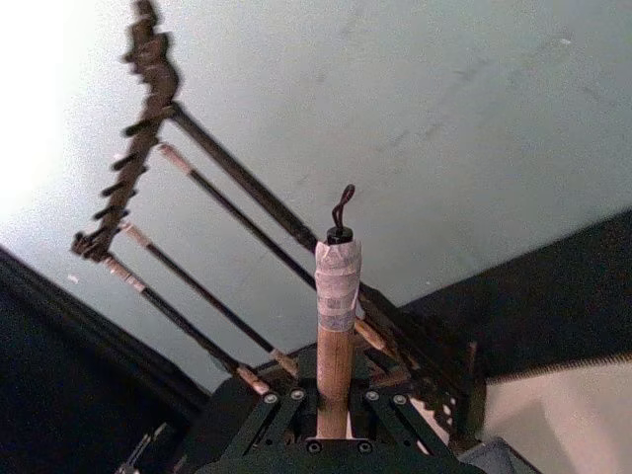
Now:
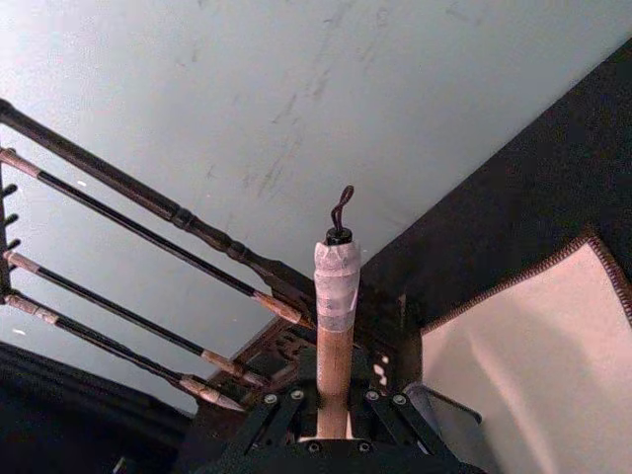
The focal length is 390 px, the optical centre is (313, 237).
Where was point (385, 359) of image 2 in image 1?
[452, 401]
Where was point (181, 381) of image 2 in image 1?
[238, 369]
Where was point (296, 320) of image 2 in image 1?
[380, 347]
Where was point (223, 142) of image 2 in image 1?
[324, 158]
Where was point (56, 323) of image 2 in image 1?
[143, 291]
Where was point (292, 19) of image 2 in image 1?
[426, 64]
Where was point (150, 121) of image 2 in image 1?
[261, 125]
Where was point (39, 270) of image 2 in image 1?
[149, 245]
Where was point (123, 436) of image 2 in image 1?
[146, 398]
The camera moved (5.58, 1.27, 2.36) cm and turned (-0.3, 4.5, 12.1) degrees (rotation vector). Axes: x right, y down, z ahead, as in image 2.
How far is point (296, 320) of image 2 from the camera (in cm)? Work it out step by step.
Same point in image 1: (380, 347)
Lens distortion: small
Corrected for the turn = (380, 347) rotated by (0.3, -4.5, -12.1) degrees = (370, 330)
Shift in x = 370 − 296 = 74 px
Pixels from centre = 370 − 313 = 57 px
Depth = (focal length × move right − pixels from centre × move ahead) / shift = (390 × 5.58 − 57 × 2.36) / 74 = (2176.2 − 134.52) / 74 = 2041.68 / 74 = 27.6 cm
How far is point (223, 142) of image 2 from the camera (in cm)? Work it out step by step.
Same point in image 1: (324, 158)
Lens distortion: small
Corrected for the turn = (324, 158) rotated by (0.3, -4.5, -12.1) degrees = (276, 158)
Shift in x = 276 − 223 = 53 px
Pixels from centre = 276 − 313 = -37 px
Depth = (focal length × move right − pixels from centre × move ahead) / shift = (390 × 5.58 − (-37) × 2.36) / 53 = (2176.2 − (-87.32)) / 53 = 2263.52 / 53 = 42.7 cm
